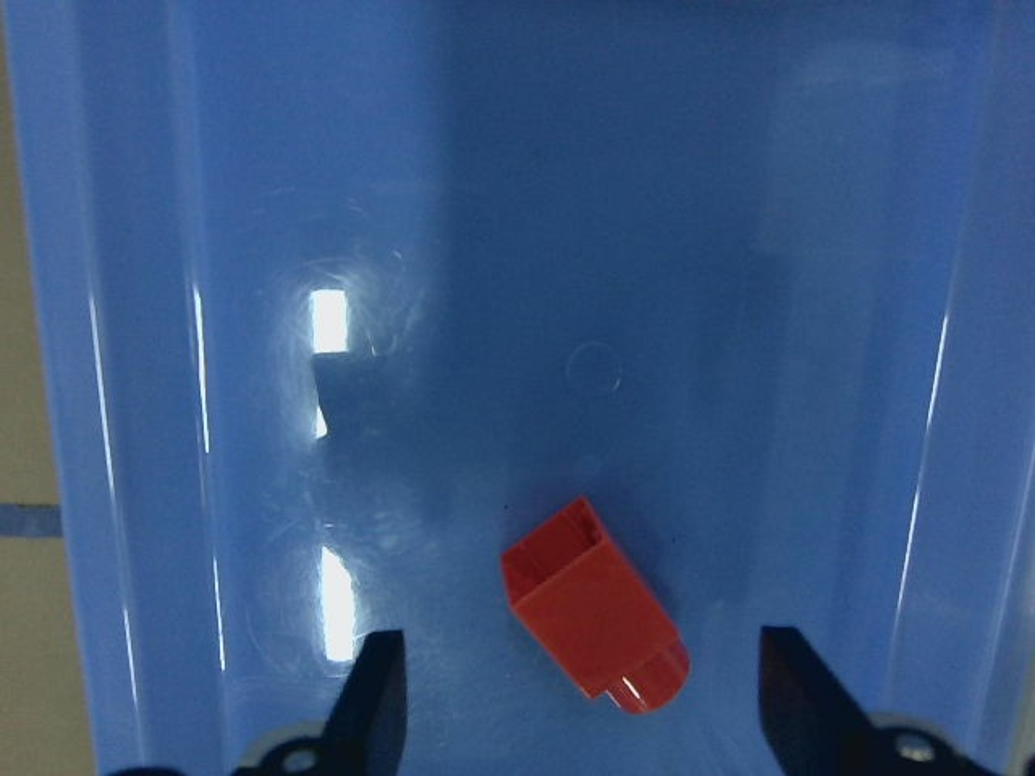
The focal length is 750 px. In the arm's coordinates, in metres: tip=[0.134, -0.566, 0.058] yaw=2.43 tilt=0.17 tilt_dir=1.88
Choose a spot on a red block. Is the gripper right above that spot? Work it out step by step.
Red block: pixel (589, 608)
Spot straight below the gripper: (551, 586)
Gap right in the image ≈ 0.010 m
Gap up in the image ≈ -0.007 m
Image right, in the arm's axes = (cos(yaw), sin(yaw)) = (cos(2.43), sin(2.43)) = (-0.757, 0.653)
Image up, in the arm's axes = (-sin(yaw), cos(yaw)) = (-0.653, -0.757)
Move = gap right × image right + gap up × image up = 0.010 × (-0.757, 0.653) + (-0.007) × (-0.653, -0.757) = (-0.003, 0.012) m
New position = tip + move = (0.134, -0.566) + (-0.003, 0.012) = (0.131, -0.554) m
Length of the move = √((-0.003)² + 0.012²) = 0.012 m
Lined up (within 0.02 m)? 0.012 < 0.02, so yes
